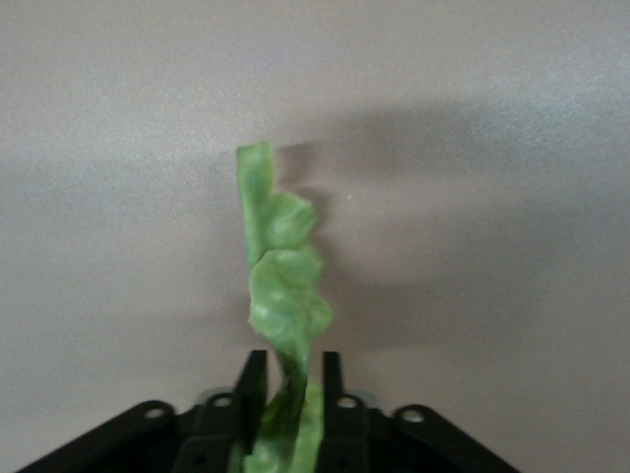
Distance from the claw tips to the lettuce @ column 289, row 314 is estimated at 1.6 inches.
